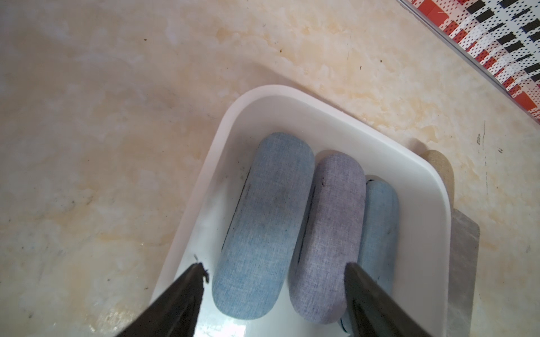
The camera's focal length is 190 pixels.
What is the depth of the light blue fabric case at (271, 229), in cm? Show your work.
True span ≈ 6.0 cm
Edges: (232, 217), (297, 237)
Apparent span = √((297 − 232)² + (237 − 217)²) = 68 px
Depth = focal length × true span ÷ apparent span = 190 × 6.0 ÷ 68 = 16.8 cm
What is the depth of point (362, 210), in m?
0.204
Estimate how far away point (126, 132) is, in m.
0.171
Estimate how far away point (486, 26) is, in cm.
39.5
